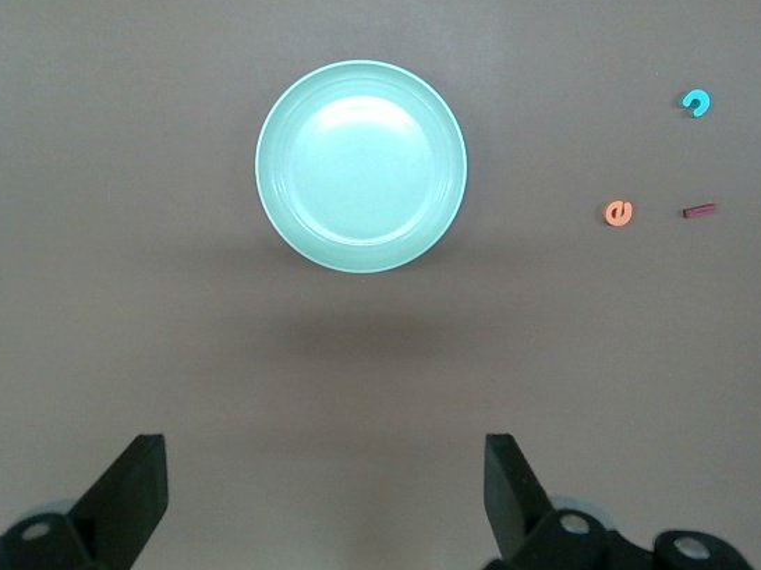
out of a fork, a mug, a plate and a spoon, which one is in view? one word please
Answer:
plate
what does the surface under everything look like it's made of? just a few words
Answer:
smooth, matte grey material
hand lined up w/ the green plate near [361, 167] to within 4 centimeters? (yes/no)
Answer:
No
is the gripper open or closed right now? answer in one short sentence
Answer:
the gripper is open, with its two fingers spread wide apart.
